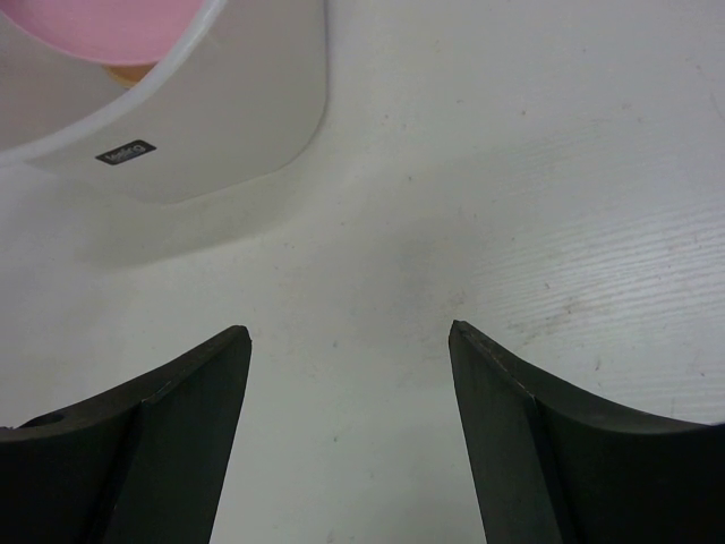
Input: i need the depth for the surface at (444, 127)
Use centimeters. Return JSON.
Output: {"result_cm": 32.2}
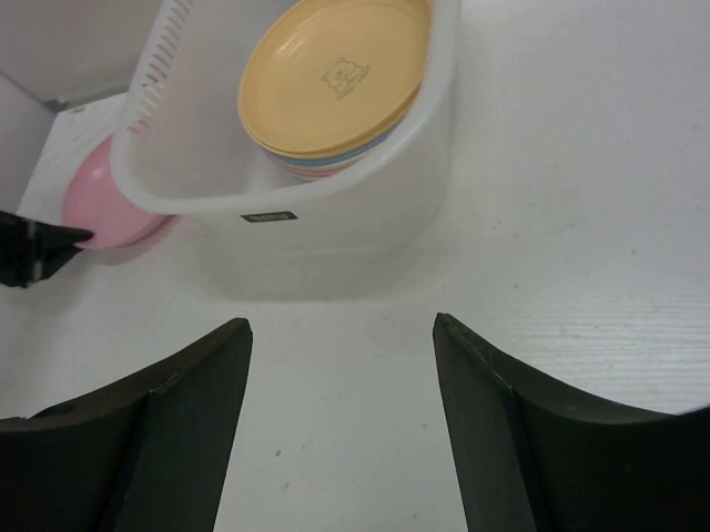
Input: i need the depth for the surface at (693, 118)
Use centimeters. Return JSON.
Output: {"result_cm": 34.3}
